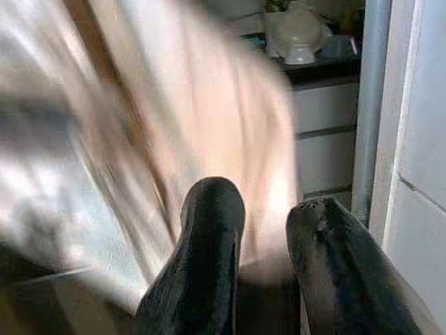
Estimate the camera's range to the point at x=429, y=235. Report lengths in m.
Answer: 0.292
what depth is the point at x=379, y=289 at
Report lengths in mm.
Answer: 62
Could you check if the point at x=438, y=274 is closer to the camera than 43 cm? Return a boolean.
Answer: true
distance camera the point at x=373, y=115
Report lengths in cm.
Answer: 32.4
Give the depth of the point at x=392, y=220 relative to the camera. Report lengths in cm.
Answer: 33.1
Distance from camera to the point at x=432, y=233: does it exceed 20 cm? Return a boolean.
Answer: true
